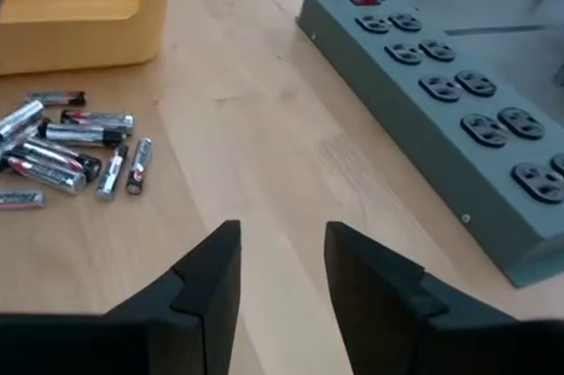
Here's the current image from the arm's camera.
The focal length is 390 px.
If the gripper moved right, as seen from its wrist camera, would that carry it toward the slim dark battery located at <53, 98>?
No.

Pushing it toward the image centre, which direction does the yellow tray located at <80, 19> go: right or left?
Right.

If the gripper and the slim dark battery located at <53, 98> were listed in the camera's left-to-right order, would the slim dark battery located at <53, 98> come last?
No.

